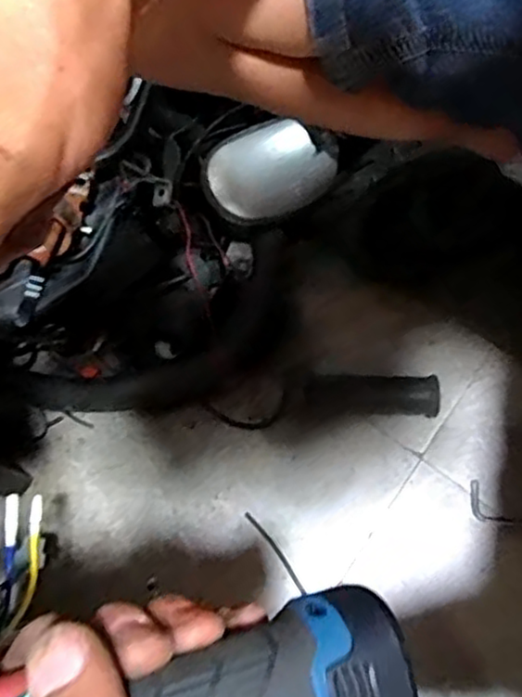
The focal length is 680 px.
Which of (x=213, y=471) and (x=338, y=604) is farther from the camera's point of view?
(x=213, y=471)

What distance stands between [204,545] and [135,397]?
0.447 ft

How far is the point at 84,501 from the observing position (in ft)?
1.952

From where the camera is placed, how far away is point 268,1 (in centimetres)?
31.0

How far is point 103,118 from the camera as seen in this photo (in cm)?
20.2

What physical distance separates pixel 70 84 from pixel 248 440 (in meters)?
0.446

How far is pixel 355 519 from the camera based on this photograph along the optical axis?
1.935ft

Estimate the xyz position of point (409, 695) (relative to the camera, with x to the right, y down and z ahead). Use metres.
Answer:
(0.047, 0.107, 0.219)

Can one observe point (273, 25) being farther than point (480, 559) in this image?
No

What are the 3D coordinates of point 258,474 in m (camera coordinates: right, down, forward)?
(-0.001, 0.108, 0.600)

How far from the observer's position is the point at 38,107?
0.618 feet

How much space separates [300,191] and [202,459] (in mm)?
254

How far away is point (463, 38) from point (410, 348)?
33.6 cm

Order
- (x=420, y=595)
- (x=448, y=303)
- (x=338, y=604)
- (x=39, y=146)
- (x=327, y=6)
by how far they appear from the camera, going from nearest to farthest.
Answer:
1. (x=39, y=146)
2. (x=338, y=604)
3. (x=327, y=6)
4. (x=420, y=595)
5. (x=448, y=303)

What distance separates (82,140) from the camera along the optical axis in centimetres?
19.9

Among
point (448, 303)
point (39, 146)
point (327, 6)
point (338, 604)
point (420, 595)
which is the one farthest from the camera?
point (448, 303)

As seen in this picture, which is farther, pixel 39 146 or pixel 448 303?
pixel 448 303

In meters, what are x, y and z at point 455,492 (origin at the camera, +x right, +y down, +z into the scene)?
(0.168, 0.122, 0.588)

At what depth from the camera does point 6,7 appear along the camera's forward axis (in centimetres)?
18.5

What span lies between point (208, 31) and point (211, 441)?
0.369 metres

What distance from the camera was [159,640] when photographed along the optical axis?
0.680 feet

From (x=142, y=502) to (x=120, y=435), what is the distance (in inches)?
2.45

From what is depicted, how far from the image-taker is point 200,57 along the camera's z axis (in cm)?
35.0
